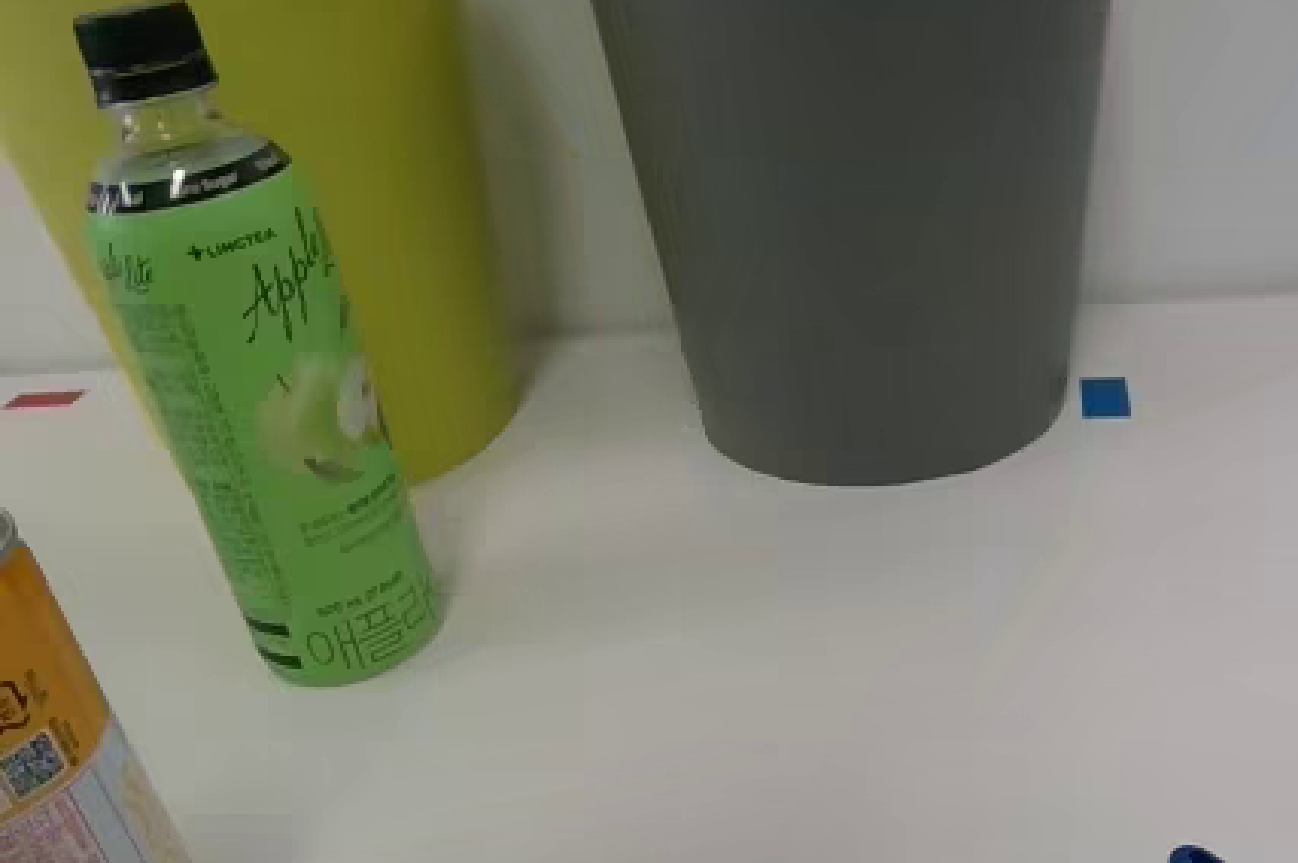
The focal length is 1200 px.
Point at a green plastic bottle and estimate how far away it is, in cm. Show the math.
Position in the image: (256, 372)
Edges: (120, 9), (369, 675)
Apparent size = √((369 − 120)² + (675 − 9)²) = 711 px
Real size ≈ 20.6 cm
Depth = focal length × real size / apparent size = 1200 × 20.6 / 711 = 34.8 cm
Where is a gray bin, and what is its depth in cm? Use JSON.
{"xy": [870, 123], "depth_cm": 38.0}
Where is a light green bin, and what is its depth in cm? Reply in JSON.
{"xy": [366, 153], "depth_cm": 43.5}
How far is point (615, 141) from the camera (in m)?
0.566
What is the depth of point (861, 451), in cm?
45.3
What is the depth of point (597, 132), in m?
0.565
